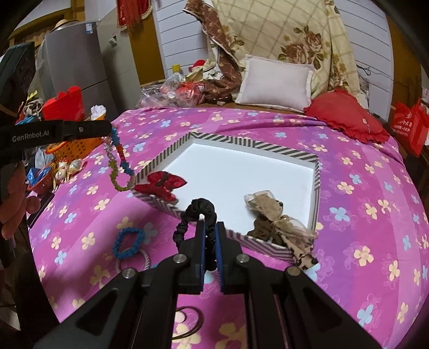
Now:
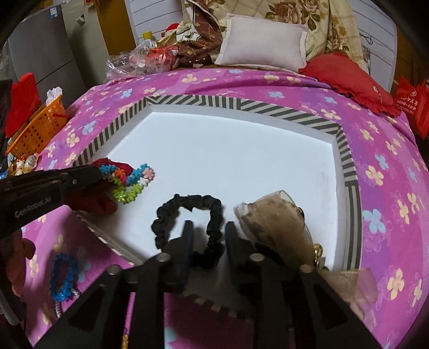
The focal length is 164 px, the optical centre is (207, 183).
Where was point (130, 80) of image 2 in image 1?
[164, 110]
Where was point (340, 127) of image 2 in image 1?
[317, 158]
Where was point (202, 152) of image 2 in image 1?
[231, 173]
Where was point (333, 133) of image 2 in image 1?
[313, 161]
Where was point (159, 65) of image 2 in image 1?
[188, 100]
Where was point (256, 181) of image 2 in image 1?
[262, 189]
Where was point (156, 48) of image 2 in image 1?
[185, 83]
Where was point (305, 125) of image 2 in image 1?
[295, 157]
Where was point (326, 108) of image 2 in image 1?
[318, 143]
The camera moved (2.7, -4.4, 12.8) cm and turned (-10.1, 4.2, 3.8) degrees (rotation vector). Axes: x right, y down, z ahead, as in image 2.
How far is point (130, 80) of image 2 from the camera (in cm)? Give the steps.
Same point in image 1: (164, 110)
Lens distortion: too large to triangulate
Depth by eye ≈ 57.0 cm
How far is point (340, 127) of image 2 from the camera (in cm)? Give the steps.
Same point in image 1: (317, 158)
Lens distortion: too large to triangulate
Depth by eye ≈ 15.1 cm
